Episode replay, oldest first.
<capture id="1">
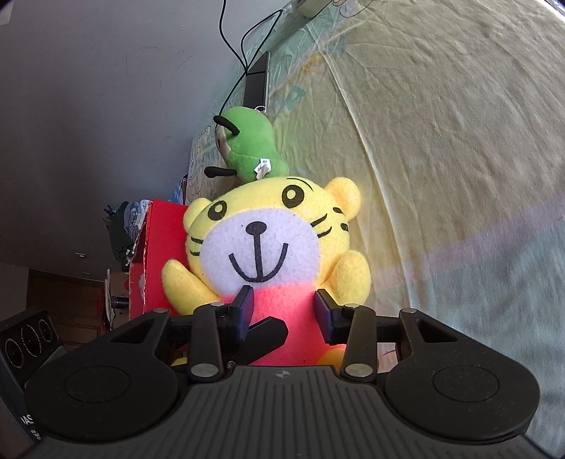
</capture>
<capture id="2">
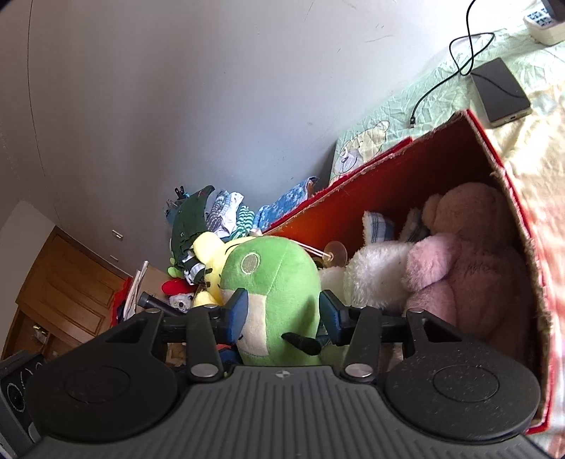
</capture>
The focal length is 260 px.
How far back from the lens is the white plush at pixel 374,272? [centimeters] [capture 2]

Roughly 15.3 cm from the viewpoint.

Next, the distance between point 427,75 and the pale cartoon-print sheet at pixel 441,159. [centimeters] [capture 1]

7.5 cm

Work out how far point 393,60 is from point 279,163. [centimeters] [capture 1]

Roughly 15.7 cm.

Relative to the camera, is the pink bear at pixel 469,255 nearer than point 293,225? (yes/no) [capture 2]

Yes.

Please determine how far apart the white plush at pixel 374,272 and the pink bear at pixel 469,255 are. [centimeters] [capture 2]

Estimated: 6.0 cm.

